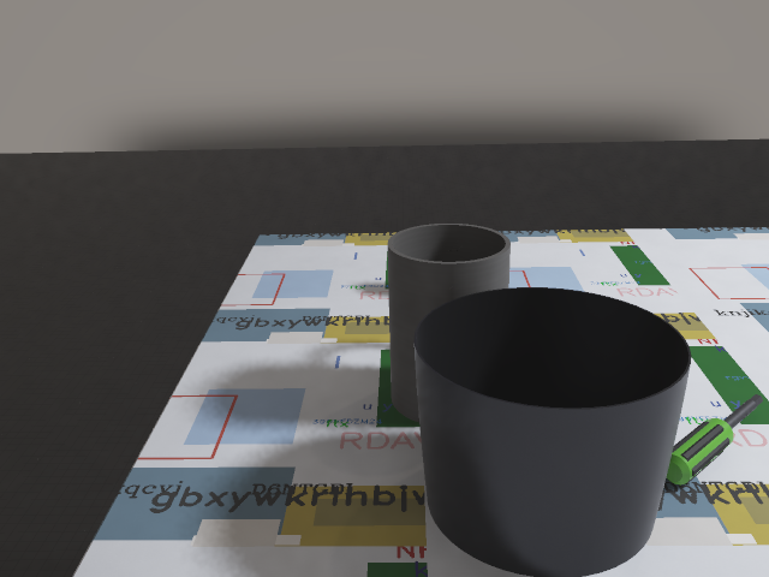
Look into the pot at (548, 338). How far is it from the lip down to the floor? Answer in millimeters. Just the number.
89
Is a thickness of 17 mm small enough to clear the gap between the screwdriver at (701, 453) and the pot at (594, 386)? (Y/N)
N
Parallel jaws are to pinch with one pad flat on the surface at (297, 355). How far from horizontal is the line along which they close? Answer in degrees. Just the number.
90
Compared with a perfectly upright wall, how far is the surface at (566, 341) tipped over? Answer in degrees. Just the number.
3
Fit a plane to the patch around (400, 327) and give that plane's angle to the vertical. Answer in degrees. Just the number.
0
